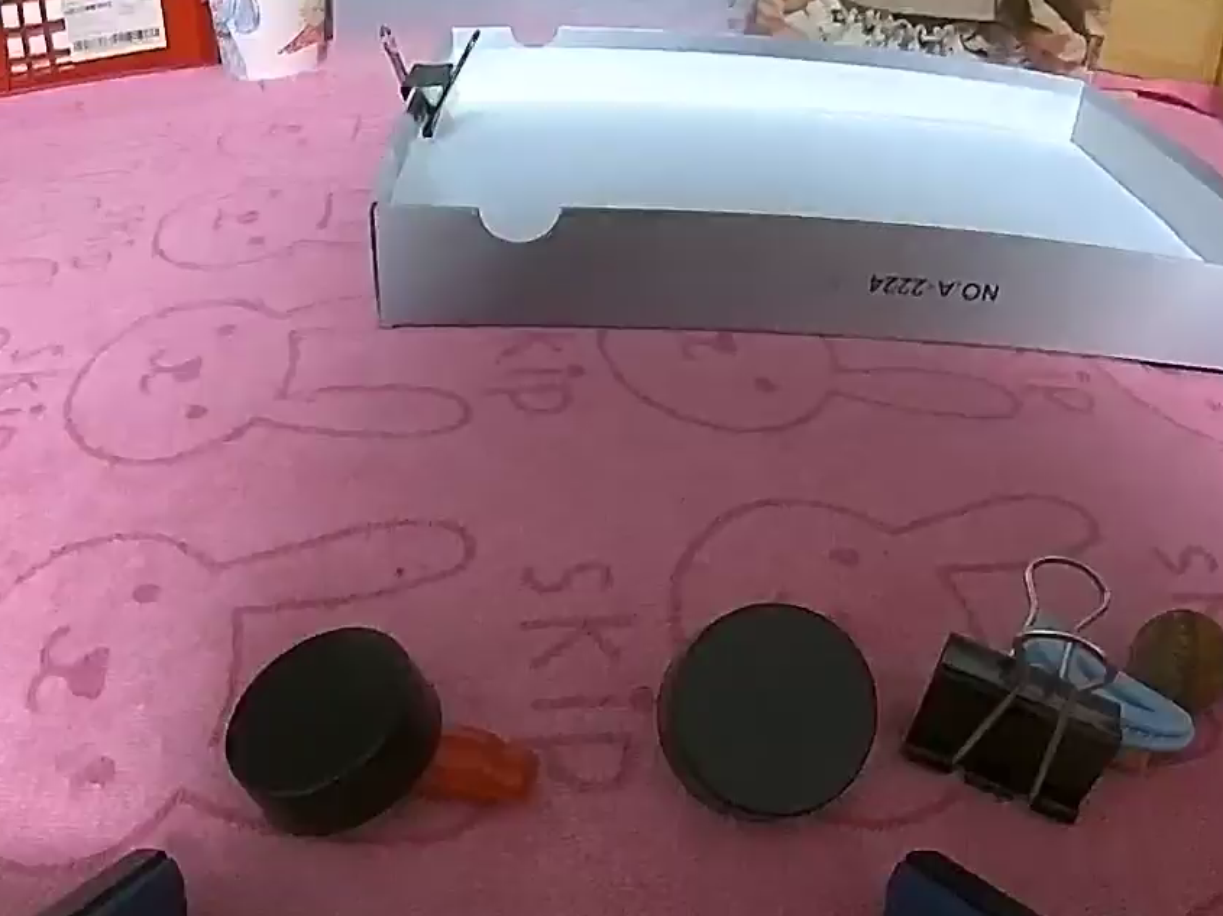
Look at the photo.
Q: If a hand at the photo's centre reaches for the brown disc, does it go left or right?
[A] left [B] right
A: [B]
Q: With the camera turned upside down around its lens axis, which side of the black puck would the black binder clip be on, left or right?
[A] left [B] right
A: [A]
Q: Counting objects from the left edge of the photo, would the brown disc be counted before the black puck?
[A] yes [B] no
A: [B]
